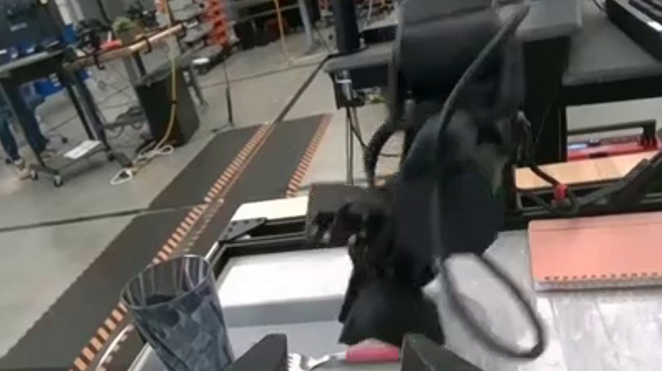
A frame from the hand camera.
Q1. After turning this image 90 degrees to the left, is the cup in the bottom or top half?
[A] top
[B] bottom
A1. B

Q2. From the camera's perspective, if the gripper moves sideways to knock the cup aside, is the gripper side farthest from the cup its right or left?
[A] left
[B] right
A2. B

